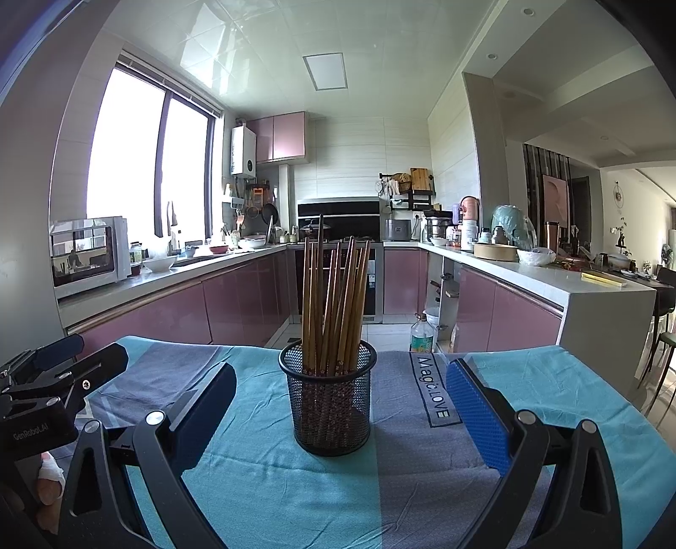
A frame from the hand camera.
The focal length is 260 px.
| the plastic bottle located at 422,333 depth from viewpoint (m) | 1.73 |
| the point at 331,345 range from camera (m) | 0.26 |
